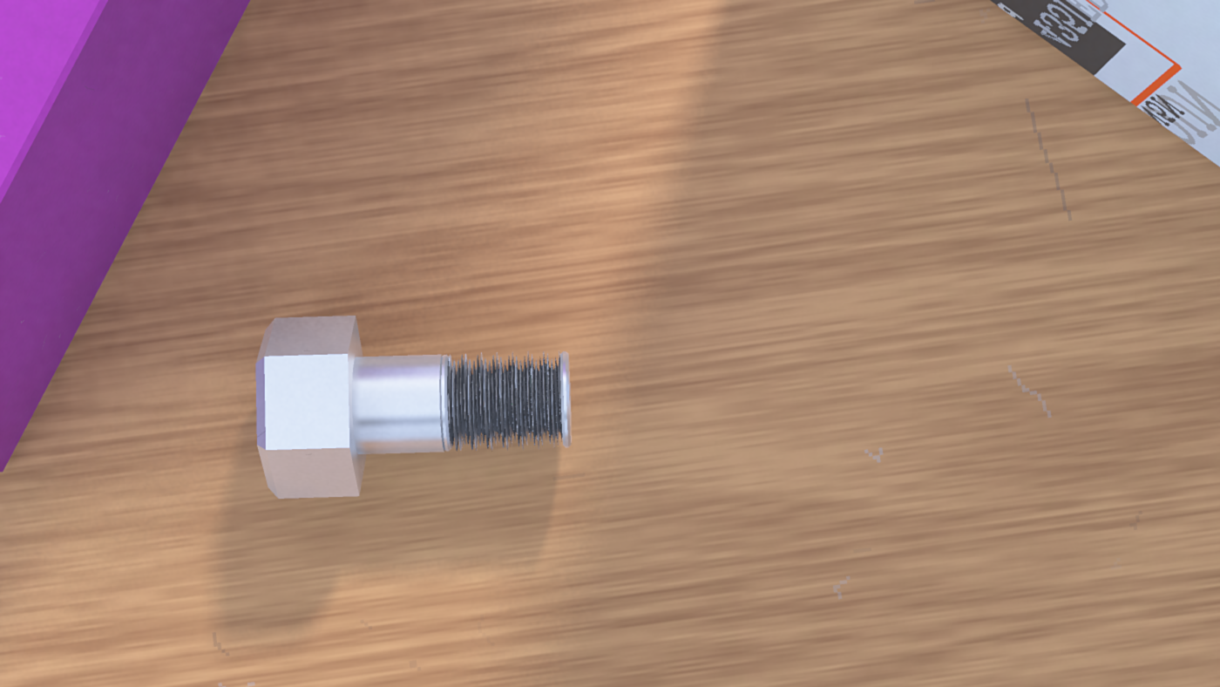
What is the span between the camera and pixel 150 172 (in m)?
0.378

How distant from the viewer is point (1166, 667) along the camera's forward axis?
37.7cm

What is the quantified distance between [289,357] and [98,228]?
0.038 m

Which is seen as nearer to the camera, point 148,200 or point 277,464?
point 277,464

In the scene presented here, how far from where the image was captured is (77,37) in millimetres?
314

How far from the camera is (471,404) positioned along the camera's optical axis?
363 millimetres

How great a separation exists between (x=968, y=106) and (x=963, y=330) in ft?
0.123

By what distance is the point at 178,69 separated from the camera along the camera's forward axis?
364 mm

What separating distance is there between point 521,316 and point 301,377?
1.69 inches

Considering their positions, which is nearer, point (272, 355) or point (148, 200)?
point (272, 355)

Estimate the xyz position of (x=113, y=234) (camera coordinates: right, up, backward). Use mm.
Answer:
(-80, 18, -375)

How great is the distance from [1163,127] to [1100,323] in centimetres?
3.4

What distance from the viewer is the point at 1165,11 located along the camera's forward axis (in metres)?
0.337

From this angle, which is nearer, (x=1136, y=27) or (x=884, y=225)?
(x=1136, y=27)

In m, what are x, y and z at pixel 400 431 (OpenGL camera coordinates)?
(-0.033, -0.014, -0.362)

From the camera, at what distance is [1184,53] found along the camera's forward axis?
347 millimetres

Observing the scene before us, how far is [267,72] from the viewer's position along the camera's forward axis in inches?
15.18
